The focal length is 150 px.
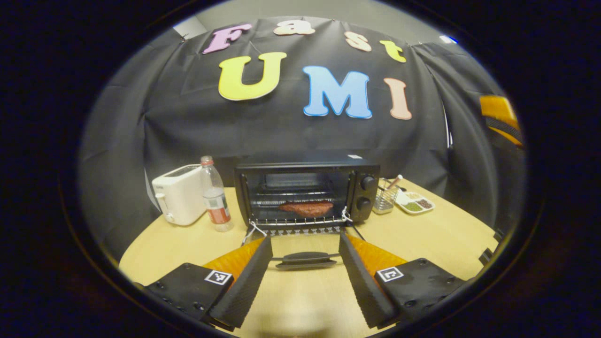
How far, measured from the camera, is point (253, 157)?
16.93 inches

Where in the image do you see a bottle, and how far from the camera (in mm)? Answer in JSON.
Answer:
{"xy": [214, 197], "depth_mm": 329}

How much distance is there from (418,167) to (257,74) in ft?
3.886

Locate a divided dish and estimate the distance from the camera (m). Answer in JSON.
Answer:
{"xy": [415, 204], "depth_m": 0.436}

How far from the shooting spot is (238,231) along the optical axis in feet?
1.254

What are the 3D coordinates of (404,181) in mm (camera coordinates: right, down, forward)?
(605, 61, 721)

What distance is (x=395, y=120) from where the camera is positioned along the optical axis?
0.710 metres

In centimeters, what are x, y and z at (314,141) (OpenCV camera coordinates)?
(6.2, -16.9, 68.8)

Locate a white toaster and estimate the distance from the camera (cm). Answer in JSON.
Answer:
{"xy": [177, 201], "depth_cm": 31.1}

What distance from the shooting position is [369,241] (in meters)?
0.320

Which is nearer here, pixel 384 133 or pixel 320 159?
pixel 320 159

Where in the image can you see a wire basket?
(385, 197)

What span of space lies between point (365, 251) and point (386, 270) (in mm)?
38

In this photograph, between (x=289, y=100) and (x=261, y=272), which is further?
(x=289, y=100)

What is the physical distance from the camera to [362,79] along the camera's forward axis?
62.1 cm

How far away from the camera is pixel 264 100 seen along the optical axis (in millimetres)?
596

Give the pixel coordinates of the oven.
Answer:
[307,192]

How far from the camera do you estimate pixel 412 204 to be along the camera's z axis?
1.434 feet

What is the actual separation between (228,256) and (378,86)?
984 mm

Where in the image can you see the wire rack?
(300, 220)

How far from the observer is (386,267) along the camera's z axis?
0.068 meters

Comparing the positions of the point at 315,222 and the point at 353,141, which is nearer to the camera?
the point at 315,222

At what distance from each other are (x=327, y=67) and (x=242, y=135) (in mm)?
588
